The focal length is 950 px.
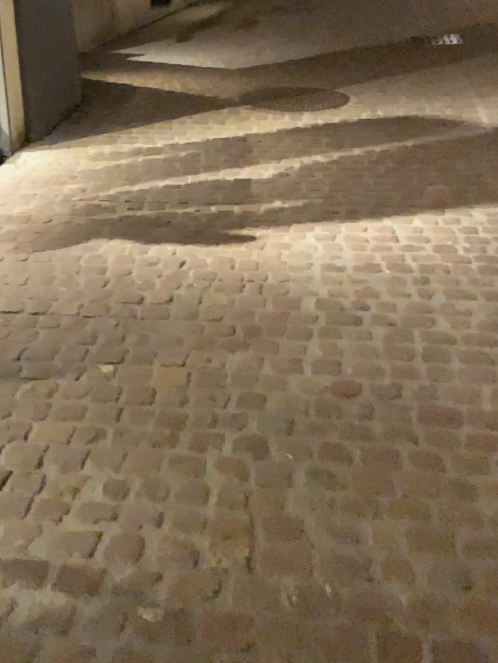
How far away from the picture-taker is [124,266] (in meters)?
3.47

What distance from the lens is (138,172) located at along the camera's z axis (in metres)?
4.54

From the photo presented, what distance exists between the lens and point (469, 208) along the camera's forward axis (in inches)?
159

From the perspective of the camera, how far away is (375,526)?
6.95 ft

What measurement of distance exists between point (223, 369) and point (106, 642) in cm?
110

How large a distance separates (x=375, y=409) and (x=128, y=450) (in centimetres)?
67

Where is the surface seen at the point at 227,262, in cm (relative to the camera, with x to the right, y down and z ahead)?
(-8, -26, 351)

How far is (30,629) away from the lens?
5.95ft

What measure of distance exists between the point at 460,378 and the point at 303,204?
161 cm

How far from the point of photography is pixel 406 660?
1.76 m

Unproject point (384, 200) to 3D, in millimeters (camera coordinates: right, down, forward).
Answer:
(591, -579, 4169)

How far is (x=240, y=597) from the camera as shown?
190 centimetres

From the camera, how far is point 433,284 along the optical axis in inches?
130

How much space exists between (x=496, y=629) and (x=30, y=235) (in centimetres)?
253

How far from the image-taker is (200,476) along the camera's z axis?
2279 mm

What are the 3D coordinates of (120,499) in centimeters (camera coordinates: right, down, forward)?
(-30, 39, 219)
